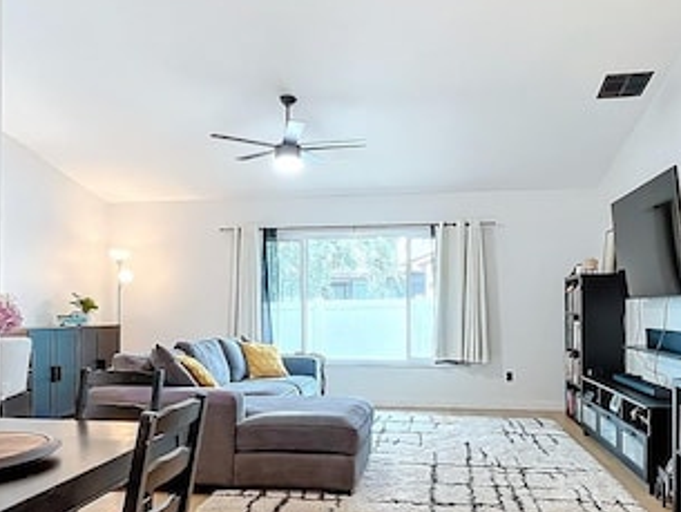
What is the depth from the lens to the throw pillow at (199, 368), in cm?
443.8
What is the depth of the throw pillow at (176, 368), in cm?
426.6
